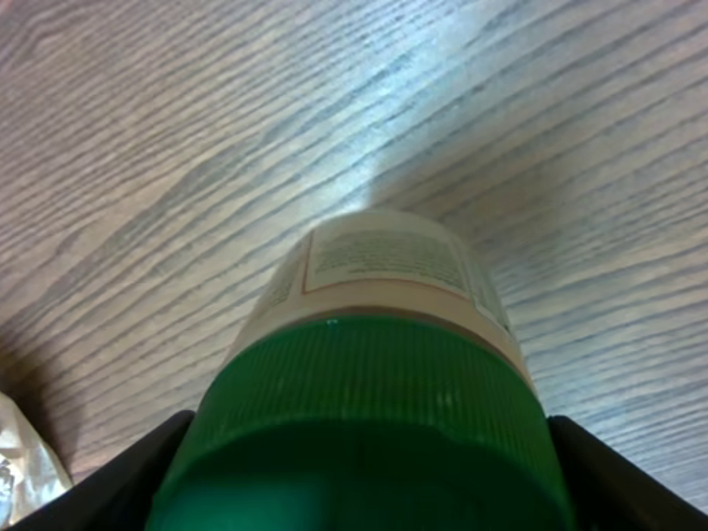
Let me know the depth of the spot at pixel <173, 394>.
About 11.0 inches

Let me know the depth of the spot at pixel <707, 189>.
About 7.4 inches

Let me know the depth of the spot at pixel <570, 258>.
About 8.2 inches

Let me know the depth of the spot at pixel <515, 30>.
About 7.4 inches

